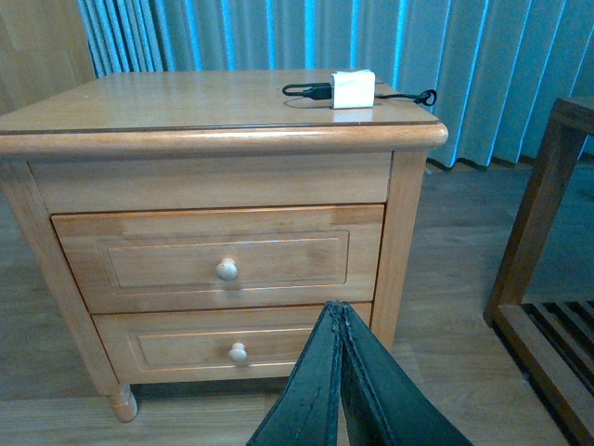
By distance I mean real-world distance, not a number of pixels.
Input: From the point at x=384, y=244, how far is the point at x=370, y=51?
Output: 1145 mm
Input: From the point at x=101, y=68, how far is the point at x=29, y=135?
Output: 1111 mm
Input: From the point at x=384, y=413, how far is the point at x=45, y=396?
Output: 823 mm
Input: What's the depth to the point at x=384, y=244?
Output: 452 mm
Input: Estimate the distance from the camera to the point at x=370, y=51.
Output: 1363 mm
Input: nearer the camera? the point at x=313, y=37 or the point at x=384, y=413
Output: the point at x=384, y=413
